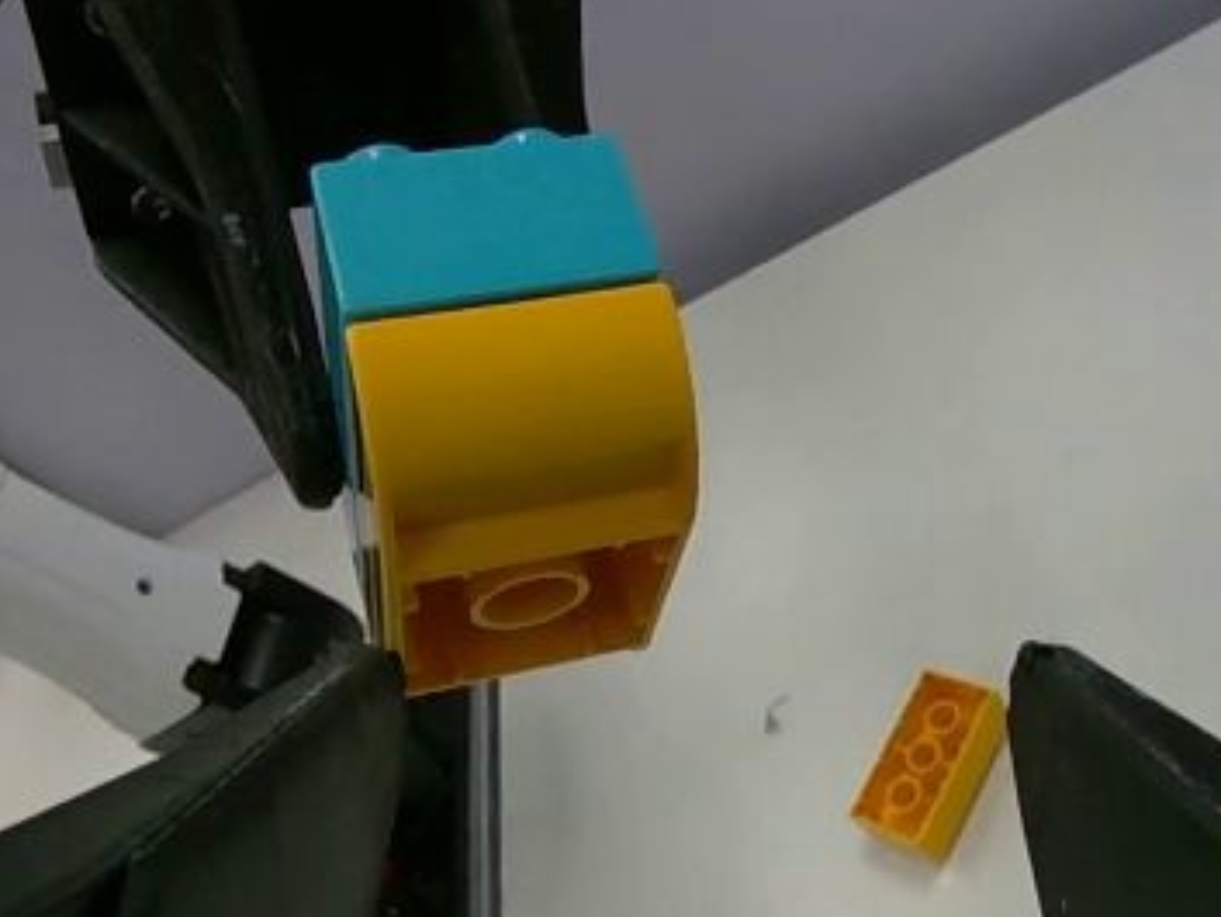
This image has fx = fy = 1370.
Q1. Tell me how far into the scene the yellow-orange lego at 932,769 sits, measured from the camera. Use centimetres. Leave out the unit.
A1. 48.7

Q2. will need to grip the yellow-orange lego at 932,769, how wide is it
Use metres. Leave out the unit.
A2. 0.036

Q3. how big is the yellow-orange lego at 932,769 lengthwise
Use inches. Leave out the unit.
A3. 2.6

